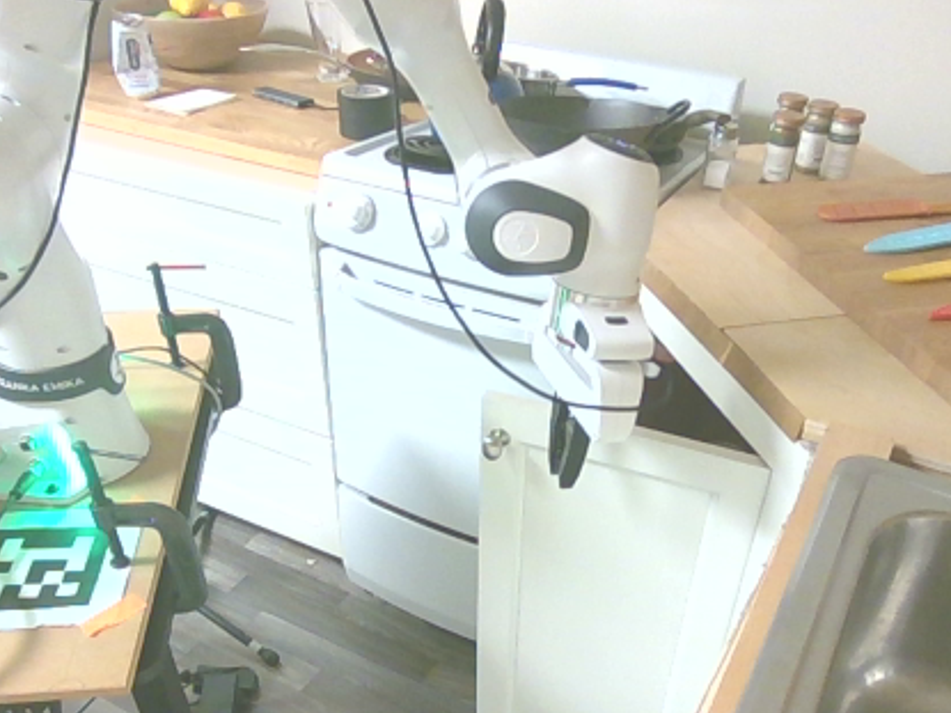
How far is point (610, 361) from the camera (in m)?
0.83
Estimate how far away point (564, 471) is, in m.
0.96
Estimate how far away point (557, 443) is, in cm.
97.0
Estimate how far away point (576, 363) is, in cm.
89.4
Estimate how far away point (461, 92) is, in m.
0.83
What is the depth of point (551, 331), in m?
0.95
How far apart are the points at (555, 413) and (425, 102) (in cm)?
33.2
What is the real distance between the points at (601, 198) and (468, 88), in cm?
16.9
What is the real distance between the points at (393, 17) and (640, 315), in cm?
33.3
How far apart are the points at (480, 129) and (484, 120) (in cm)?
0.9
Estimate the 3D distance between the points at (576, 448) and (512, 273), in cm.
20.7
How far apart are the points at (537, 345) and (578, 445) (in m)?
0.13
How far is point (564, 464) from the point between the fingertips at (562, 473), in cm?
3.3
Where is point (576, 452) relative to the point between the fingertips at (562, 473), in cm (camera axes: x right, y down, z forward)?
1.2, -2.1, -3.8
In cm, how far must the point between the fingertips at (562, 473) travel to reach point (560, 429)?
5.0
